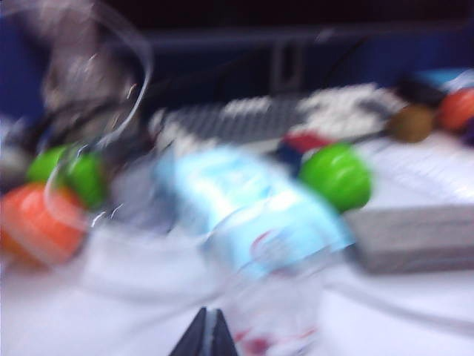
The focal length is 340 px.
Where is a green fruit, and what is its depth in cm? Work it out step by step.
Position in the image: (335, 172)
Edges: (321, 194), (361, 160)
Size in pixels = √((361 − 321)² + (194 − 160)²) = 52 px
Physical size ≈ 5.4 cm
Distance from the camera = focal length × physical size ÷ size in pixels = 340 × 5.4 ÷ 52 = 35.3 cm
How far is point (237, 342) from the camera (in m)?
0.234
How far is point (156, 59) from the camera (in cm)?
56.5
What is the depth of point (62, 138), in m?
0.460
